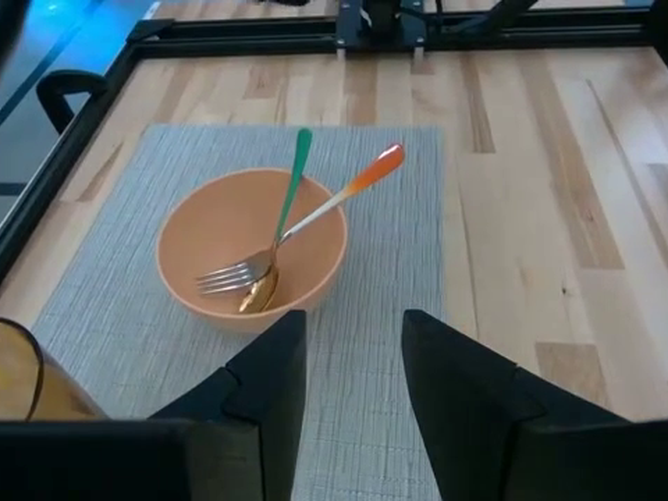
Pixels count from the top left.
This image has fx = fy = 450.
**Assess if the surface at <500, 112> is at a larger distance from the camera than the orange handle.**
Yes.

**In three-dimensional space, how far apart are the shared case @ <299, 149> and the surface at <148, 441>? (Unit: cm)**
Not in frame.

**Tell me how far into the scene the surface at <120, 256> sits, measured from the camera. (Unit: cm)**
43.2

